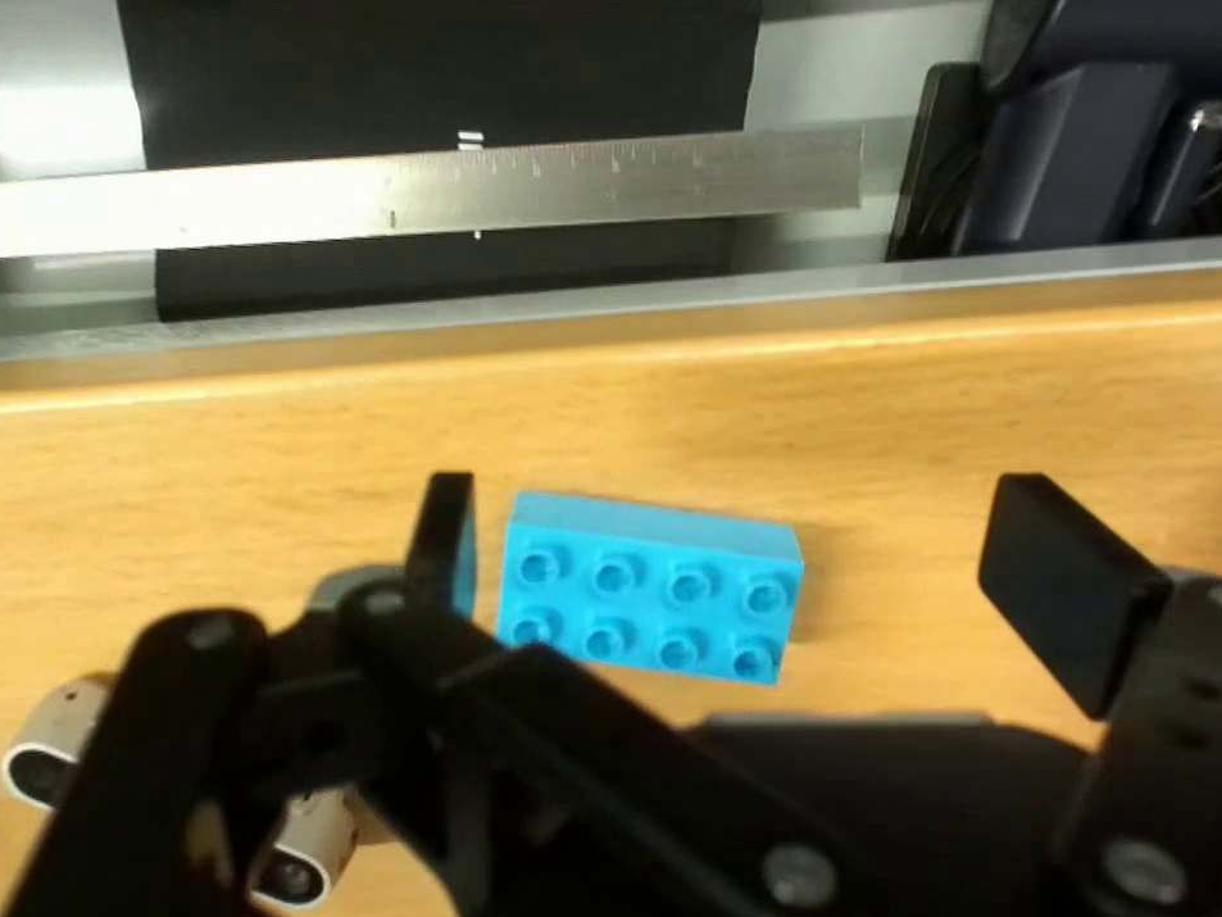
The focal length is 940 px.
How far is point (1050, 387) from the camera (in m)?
0.20
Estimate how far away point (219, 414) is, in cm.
21.6
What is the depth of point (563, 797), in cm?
8.1
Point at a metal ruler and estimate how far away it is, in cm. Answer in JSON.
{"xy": [418, 193], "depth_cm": 30.7}
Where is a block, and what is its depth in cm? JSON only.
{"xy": [649, 591], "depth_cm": 20.7}
